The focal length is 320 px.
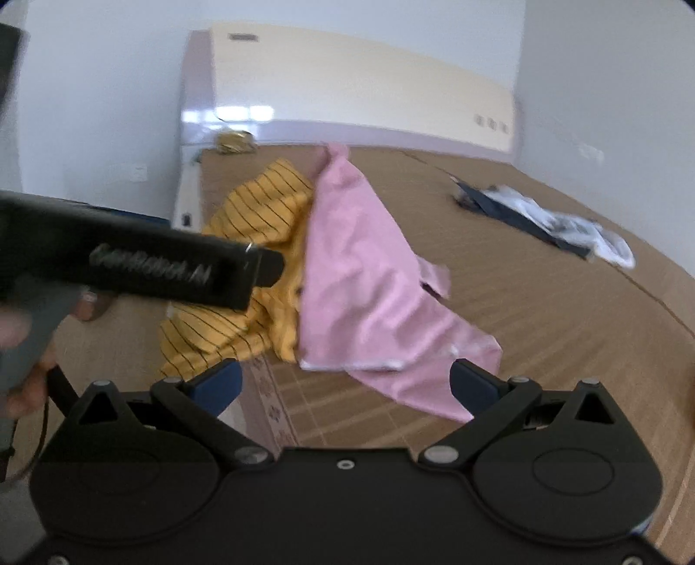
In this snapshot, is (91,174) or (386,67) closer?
(91,174)

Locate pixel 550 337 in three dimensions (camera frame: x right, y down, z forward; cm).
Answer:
(28.2, 6.7, 38.1)

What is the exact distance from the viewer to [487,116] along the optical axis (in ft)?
5.24

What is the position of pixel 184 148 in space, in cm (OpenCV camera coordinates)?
(-63.5, -55.4, 108.1)

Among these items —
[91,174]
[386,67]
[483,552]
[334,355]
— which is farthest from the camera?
[386,67]

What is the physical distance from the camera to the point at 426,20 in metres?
1.23

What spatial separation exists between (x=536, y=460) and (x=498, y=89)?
2152 millimetres

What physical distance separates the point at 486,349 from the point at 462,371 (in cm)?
26.7

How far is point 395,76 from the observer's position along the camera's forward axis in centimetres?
130.7

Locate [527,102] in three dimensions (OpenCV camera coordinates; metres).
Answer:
(1.192, -1.225, 1.633)

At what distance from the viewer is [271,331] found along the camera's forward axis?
327 mm

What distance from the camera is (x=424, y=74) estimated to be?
1.35m

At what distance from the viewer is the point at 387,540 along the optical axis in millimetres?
37

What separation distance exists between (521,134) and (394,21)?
111.0 centimetres

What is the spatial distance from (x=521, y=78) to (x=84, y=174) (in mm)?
2553

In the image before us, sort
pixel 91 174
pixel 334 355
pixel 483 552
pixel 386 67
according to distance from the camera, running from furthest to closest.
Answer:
1. pixel 386 67
2. pixel 91 174
3. pixel 334 355
4. pixel 483 552

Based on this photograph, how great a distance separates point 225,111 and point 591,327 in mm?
1358

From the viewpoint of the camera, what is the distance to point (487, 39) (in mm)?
1394

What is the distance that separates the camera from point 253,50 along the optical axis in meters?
1.02

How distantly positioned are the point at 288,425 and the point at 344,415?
51 millimetres

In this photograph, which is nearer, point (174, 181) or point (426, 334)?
point (426, 334)

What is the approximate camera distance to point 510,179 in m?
1.38

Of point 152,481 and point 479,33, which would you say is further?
point 479,33
